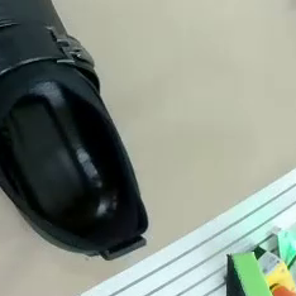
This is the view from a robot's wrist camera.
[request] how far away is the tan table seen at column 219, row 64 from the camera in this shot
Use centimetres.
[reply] 36.6 centimetres
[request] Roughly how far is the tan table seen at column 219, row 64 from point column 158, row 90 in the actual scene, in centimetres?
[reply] 6.0 centimetres
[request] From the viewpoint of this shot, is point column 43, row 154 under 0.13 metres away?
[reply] no
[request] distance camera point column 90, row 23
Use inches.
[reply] 11.9 inches
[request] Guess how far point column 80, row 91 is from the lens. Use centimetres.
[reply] 21.7 centimetres
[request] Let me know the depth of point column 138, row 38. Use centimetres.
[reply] 32.4 centimetres
